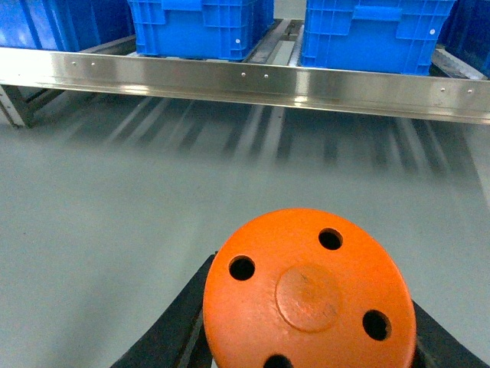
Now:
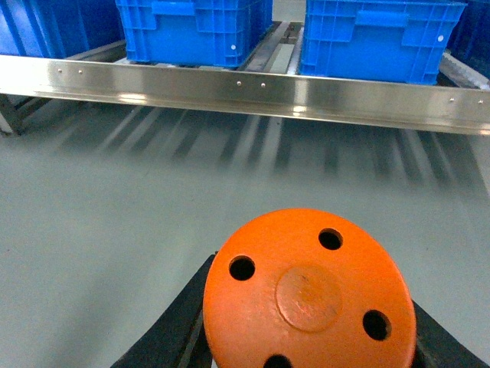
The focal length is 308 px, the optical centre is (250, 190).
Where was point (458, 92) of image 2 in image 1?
[449, 82]
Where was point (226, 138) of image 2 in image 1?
[230, 129]
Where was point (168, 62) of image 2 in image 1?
[176, 55]
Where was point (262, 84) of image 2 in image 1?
[265, 75]
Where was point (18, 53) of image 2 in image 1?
[35, 46]
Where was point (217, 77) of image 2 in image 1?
[223, 69]
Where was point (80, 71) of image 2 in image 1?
[92, 64]
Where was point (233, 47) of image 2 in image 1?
[237, 41]
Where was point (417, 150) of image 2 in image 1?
[413, 142]
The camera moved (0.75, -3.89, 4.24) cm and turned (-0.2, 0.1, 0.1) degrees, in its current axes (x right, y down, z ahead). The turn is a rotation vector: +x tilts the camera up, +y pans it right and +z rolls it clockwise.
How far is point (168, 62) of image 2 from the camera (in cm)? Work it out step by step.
Match in image 1: (176, 55)
Lens distortion: small
With the camera's turn undone = (176, 55) rotated by (0.2, -0.1, -0.1) degrees = (175, 54)
Disparity in y = 54 - 62 = -8 px, too small to triangulate
Depth by eye ≈ 80.3 cm
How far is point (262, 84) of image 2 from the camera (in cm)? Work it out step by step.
Match in image 1: (265, 75)
Lens distortion: small
With the camera's turn undone = (265, 75) rotated by (0.2, -0.1, -0.1) degrees = (264, 74)
Disparity in y = 74 - 84 = -10 px
Pixels from centre = 74 - 190 = -116 px
Depth = (focal length · move down - pixels from centre · move ahead) / disparity = (308 · (-3.89) - (-116) · 4.24) / (-10) = (-1198.12 - (-491.84)) / (-10) = -706.28 / (-10) = 70.6 cm
